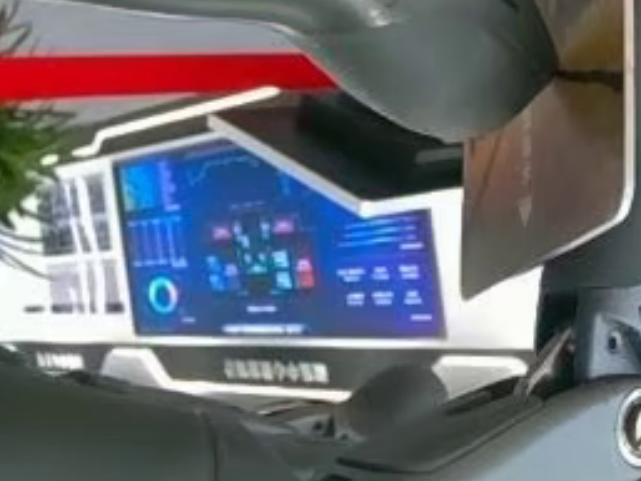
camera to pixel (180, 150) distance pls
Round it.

7.8 m.

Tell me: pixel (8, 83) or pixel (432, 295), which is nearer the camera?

Pixel (8, 83).

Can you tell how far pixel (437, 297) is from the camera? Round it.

6.8 m.

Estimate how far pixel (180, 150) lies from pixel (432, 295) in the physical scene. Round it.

2.2 m.

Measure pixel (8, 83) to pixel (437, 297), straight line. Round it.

5.7 m.

